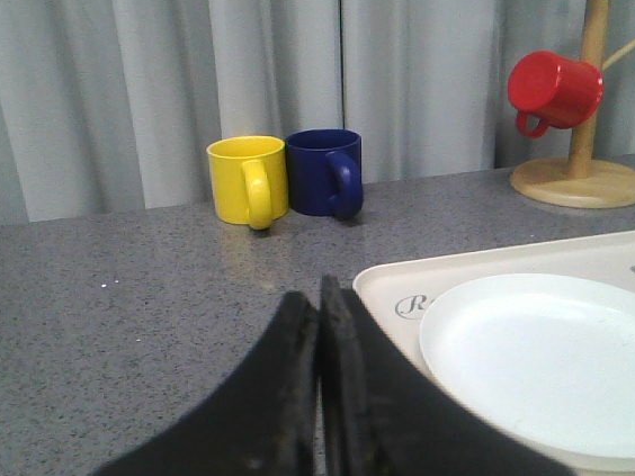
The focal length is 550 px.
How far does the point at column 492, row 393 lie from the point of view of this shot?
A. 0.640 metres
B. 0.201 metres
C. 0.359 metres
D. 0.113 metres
C. 0.359 metres

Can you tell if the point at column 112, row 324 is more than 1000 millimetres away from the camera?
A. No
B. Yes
A. No

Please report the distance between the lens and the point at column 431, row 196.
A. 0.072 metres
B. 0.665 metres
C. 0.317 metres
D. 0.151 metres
B. 0.665 metres

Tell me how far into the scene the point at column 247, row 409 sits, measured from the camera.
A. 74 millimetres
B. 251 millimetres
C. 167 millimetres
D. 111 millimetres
A. 74 millimetres

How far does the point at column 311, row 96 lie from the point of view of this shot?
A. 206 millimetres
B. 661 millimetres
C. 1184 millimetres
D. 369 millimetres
B. 661 millimetres

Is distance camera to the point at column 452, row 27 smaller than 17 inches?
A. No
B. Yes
A. No

